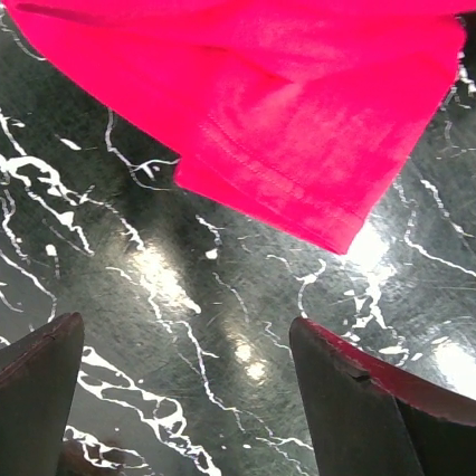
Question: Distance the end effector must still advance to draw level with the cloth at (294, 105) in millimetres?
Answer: 122 mm.

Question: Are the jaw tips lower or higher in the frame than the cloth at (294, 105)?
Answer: Lower.

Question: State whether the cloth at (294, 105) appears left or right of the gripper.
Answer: Right.

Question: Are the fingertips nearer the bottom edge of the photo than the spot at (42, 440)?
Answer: No.

